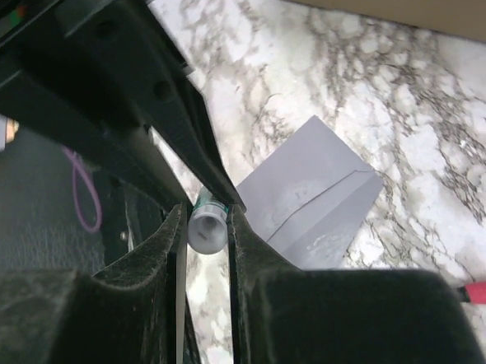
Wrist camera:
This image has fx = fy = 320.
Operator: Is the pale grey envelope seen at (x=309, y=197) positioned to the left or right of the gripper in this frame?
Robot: Right
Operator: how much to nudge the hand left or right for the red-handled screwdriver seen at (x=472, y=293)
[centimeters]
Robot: 25.7 cm to the right
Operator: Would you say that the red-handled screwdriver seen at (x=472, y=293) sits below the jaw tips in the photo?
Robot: Yes
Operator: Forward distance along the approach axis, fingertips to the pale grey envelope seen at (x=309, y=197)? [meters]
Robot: About 0.165 m
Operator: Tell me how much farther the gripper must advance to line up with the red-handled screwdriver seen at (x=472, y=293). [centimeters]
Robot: About 3.0 cm
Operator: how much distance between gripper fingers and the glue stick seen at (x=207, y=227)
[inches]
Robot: About 0.3 in
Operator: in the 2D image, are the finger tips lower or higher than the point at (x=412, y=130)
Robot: Lower
